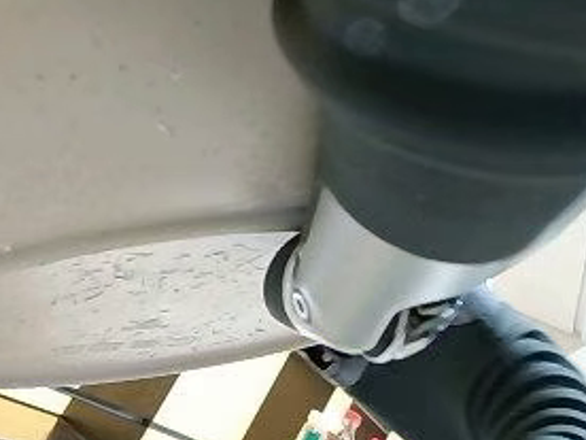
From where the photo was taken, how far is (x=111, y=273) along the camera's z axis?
131mm

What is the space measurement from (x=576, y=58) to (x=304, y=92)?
34 millimetres

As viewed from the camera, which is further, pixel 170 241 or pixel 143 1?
pixel 170 241

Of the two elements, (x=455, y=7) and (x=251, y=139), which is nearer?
(x=455, y=7)

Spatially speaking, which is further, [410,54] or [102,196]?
[102,196]

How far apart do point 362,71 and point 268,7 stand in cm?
1.8

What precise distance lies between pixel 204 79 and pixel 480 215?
40 millimetres

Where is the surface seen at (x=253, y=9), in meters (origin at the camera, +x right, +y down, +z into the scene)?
(-0.005, -0.026, 0.080)

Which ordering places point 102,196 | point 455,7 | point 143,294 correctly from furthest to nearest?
point 143,294, point 102,196, point 455,7

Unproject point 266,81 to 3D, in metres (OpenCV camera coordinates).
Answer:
(-0.004, -0.018, 0.089)

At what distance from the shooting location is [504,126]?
0.233ft

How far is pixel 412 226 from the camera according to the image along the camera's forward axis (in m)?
0.096

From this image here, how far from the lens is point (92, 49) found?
0.266ft

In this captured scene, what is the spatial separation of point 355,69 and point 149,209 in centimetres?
4.3

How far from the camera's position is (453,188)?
0.088 meters

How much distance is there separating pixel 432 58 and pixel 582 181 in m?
0.027

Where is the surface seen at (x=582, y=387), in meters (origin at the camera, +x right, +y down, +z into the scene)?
(0.113, 0.066, 0.301)

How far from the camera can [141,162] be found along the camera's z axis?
0.094 metres

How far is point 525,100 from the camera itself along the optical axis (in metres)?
0.071

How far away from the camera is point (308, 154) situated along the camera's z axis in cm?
9.9

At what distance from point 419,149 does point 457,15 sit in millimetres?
17

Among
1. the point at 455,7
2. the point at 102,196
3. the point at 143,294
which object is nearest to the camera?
the point at 455,7

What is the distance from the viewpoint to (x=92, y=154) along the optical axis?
9.2cm
